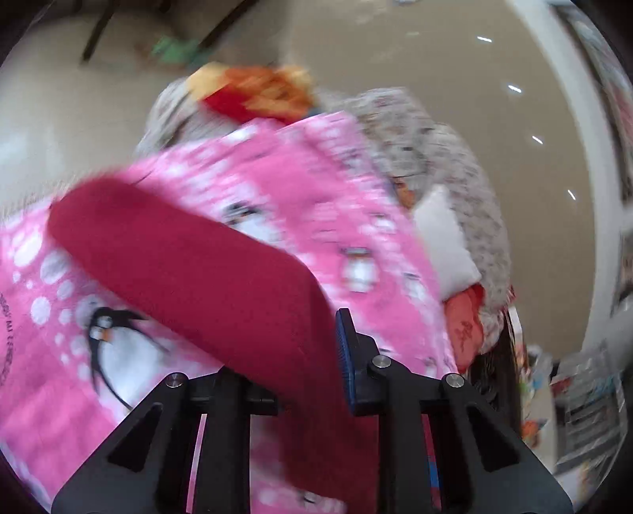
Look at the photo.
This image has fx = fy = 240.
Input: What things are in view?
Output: In view are a dark red cloth item, a pink penguin-print blanket, a white pillow, patterned fabric, some orange and red fabric, a wire rack and a black gripper.
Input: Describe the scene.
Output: A black gripper is holding a dark red piece of fabric above a pink blanket printed with penguins. Beyond it are patterned fabric, a white pillow and some orange and red cloth. A shiny beige floor and a cluttered wire rack are visible in the background.
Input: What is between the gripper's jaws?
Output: A dark red piece of fabric
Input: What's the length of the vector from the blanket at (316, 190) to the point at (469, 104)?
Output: 40.4 inches
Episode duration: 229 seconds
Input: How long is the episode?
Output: The episode is 229 seconds long.
